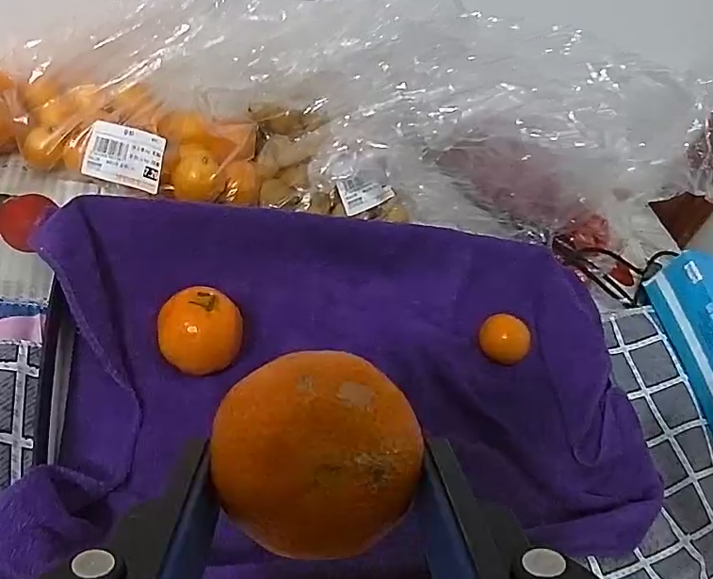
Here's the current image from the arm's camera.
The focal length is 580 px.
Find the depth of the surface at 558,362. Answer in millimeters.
371 mm
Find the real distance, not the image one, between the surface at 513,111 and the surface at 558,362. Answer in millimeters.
168 mm
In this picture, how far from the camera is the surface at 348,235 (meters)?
0.355 m
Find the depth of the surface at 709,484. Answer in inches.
13.8 in
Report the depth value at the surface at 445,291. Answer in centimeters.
37.4 cm
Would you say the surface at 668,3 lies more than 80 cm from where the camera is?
No
